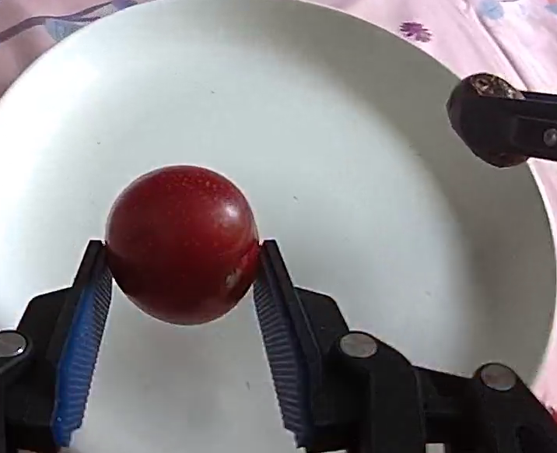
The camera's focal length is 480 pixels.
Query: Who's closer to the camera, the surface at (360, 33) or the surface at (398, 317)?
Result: the surface at (398, 317)
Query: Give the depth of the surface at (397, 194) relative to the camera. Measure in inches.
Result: 9.1 inches
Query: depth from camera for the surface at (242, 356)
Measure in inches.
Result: 6.9 inches
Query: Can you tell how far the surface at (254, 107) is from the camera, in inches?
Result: 9.5 inches
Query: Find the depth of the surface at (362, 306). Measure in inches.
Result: 7.7 inches
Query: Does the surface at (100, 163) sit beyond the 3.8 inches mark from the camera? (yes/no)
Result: yes
